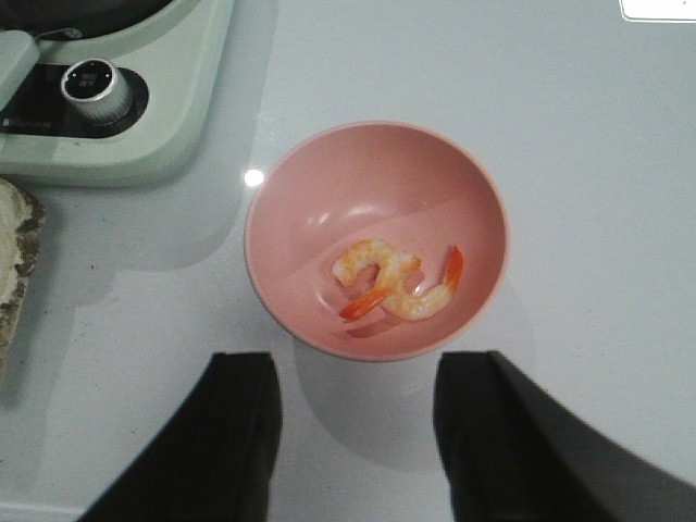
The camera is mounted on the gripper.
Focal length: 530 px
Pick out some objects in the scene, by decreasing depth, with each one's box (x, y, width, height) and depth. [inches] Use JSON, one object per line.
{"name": "pink bowl", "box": [245, 122, 263, 239], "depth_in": 12.4}
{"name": "cooked shrimp", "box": [331, 239, 90, 82], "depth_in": 11.9}
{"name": "cooked shrimp", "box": [381, 247, 83, 74], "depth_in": 11.6}

